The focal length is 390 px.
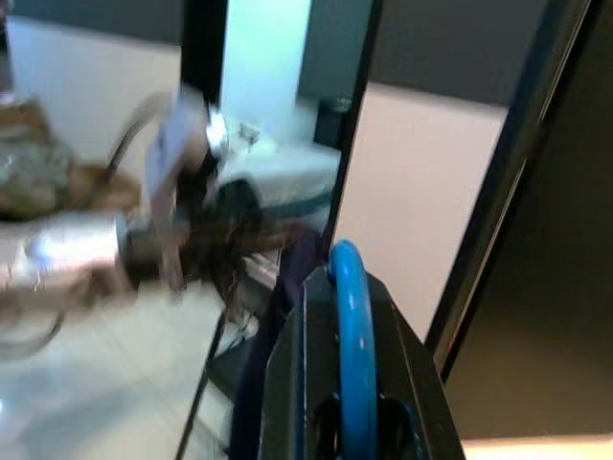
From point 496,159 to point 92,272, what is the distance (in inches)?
30.63

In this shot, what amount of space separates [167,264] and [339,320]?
0.211m

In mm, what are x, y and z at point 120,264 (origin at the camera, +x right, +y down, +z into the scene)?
(-122, 23, 247)

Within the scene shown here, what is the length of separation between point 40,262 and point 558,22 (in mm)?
849

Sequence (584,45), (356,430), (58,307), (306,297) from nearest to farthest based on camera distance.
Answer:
(356,430) < (306,297) < (58,307) < (584,45)

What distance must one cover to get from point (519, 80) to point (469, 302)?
513 mm

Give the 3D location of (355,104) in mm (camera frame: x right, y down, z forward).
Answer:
(117, -302, 930)

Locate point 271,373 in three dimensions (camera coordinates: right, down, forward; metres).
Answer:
(-0.007, 0.027, 0.070)

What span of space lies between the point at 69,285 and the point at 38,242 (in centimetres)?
3.8

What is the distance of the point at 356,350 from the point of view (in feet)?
0.213

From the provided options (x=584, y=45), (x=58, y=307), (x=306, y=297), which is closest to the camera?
(x=306, y=297)

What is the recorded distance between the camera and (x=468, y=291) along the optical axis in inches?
35.08

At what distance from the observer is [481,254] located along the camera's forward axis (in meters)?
0.849

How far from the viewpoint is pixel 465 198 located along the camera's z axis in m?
0.822

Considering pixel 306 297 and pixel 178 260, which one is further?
pixel 178 260

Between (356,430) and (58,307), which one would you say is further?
(58,307)

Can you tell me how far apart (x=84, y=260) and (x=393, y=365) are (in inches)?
9.20

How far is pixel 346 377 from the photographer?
0.208 ft

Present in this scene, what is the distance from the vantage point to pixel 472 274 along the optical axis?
85.5 centimetres

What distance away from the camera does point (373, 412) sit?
6.2 cm

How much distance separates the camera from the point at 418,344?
7.7 centimetres

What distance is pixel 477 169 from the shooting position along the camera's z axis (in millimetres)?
801

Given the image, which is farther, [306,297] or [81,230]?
[81,230]
